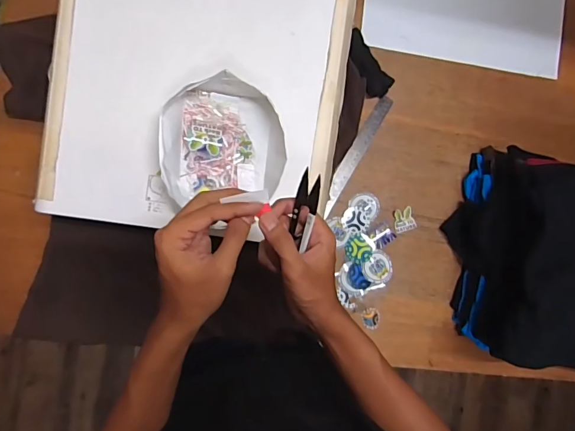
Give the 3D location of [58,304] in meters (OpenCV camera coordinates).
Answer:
(-0.398, 0.157, 0.679)

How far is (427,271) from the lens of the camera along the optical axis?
77.4 cm

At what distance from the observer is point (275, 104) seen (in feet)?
1.959

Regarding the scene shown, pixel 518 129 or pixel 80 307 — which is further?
pixel 518 129

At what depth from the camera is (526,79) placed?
2.729 ft

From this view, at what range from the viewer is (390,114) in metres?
0.795

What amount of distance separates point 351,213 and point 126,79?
0.434 metres

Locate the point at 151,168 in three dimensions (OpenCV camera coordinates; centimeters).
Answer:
(-19.8, -6.6, 59.1)

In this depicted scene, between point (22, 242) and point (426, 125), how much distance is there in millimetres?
789

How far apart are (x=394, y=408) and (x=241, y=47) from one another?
516mm

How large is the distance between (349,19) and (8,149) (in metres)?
0.598

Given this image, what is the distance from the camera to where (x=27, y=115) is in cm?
70.7

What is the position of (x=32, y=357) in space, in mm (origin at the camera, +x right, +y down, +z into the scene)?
(-904, 510, 1367)

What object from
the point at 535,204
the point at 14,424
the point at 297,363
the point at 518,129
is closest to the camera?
the point at 297,363

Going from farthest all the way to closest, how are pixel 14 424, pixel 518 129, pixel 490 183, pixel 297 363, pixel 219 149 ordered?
pixel 14 424
pixel 518 129
pixel 490 183
pixel 219 149
pixel 297 363

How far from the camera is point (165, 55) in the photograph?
1.931 ft

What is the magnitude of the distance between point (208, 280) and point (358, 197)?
1.548 feet

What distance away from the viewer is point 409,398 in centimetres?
41.3

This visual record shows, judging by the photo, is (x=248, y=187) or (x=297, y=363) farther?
(x=248, y=187)

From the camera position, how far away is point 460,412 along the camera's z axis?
5.097ft

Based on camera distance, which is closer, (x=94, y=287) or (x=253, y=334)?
(x=94, y=287)

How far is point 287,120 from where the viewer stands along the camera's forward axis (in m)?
0.600

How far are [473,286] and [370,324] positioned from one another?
20.8 cm
